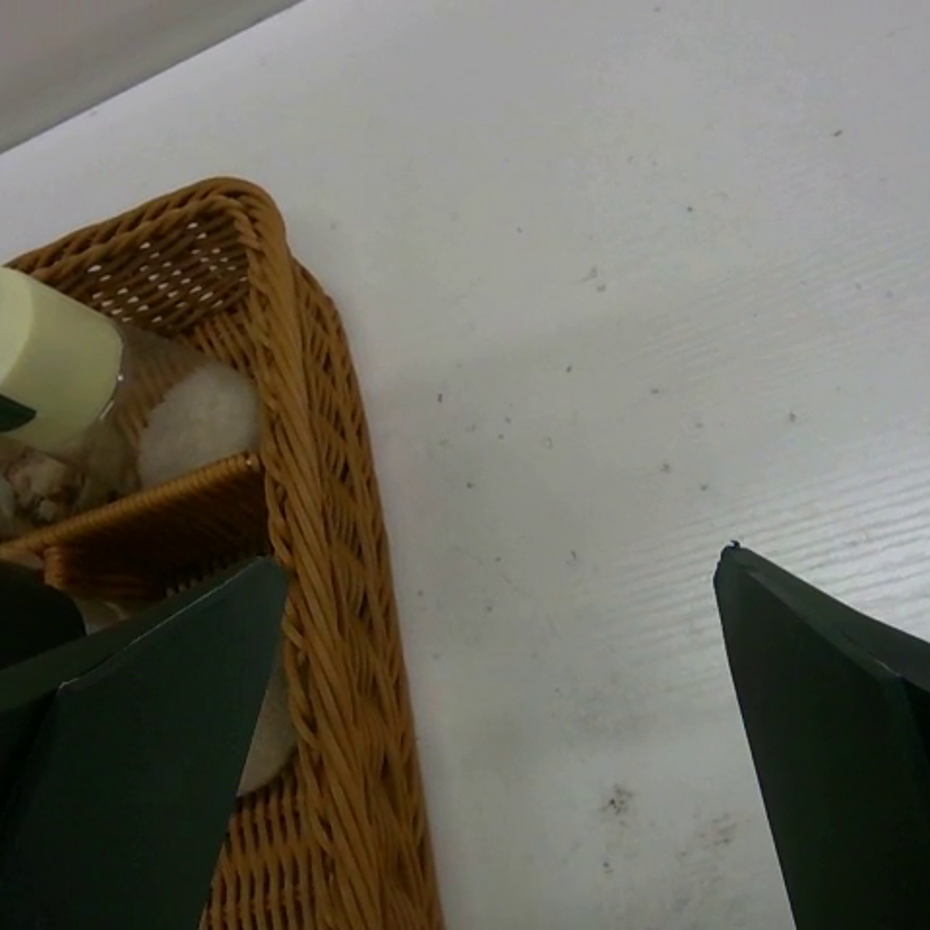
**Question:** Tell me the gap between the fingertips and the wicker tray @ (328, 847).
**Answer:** That's about 0.102 m.

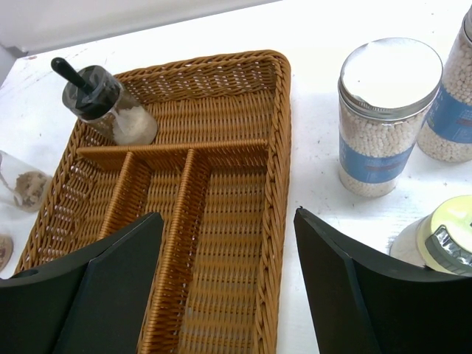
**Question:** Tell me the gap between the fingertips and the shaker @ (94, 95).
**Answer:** That's about 0.257 m.

